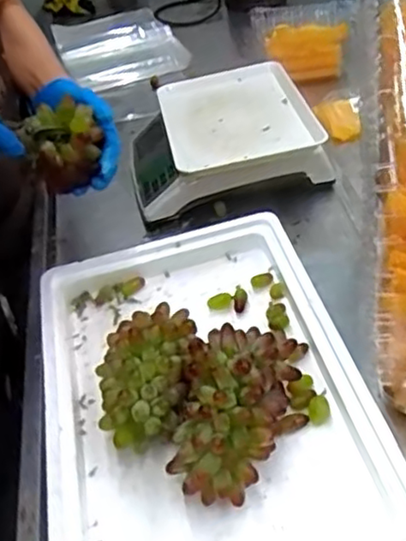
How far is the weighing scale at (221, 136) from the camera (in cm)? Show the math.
Endpoints: (132, 180), (327, 132)
True size ~ 31.0 cm
Apparent size = sqrt((327 - 132)**2 + (180 - 132)**2) = 201 px
Focal length ~ 640 px
Distance from the camera = focal length * true size / apparent size = 640 * 31.0 / 201 = 98.7 cm
